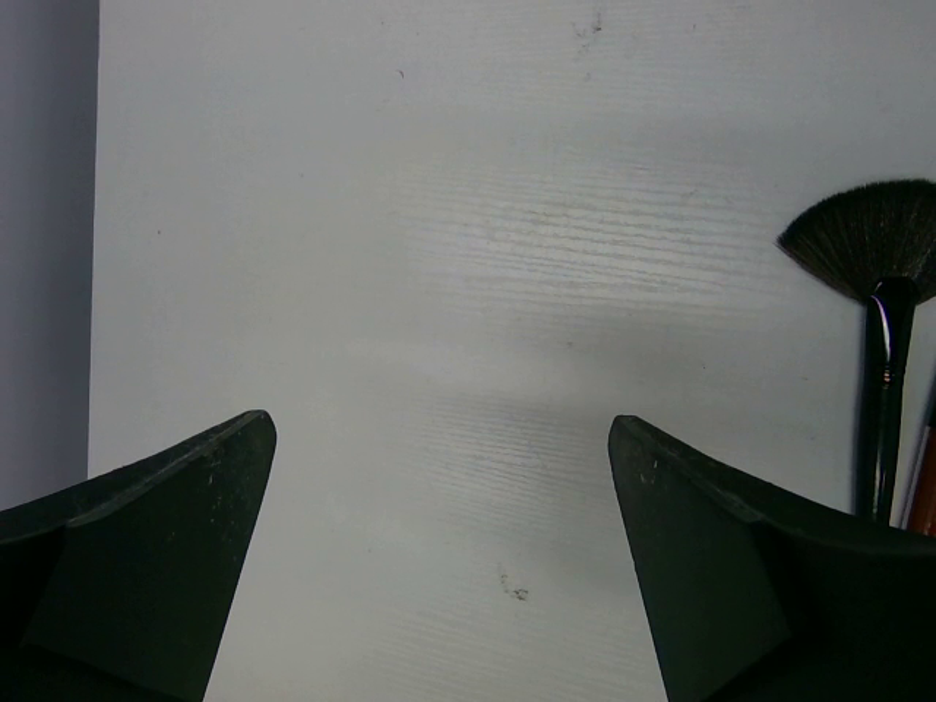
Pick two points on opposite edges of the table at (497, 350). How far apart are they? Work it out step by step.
Actual span ≈ 41.4 cm
Opposite edges: (92, 350), (859, 350)
Span in pixels = 859 − 92 = 767 px
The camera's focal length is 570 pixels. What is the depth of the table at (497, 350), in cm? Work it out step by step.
Distance from the camera = focal length × actual span / span in pixels = 570 × 41.4 / 767 = 30.8 cm
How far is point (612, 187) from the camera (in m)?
0.259
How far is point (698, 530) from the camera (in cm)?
9.5
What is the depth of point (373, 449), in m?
0.305
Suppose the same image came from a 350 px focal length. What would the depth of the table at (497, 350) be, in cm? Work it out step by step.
Distance from the camera = focal length × actual span / span in pixels = 350 × 41.4 / 767 = 18.9 cm
